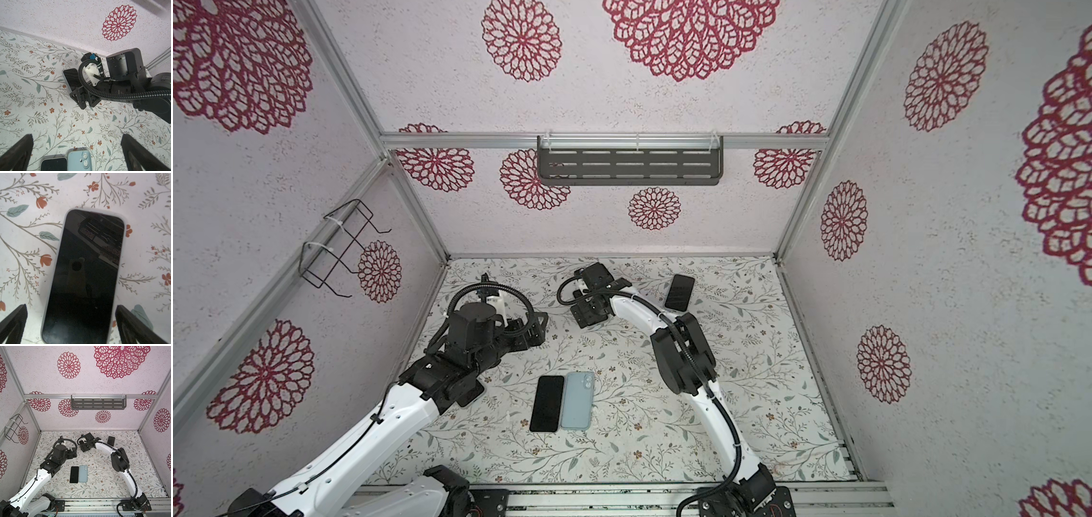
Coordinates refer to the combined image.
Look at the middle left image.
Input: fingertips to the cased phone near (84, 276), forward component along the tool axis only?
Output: 2.5 centimeters from the fingertips.
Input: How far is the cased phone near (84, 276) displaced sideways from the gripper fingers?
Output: From here, 1.5 centimeters right.
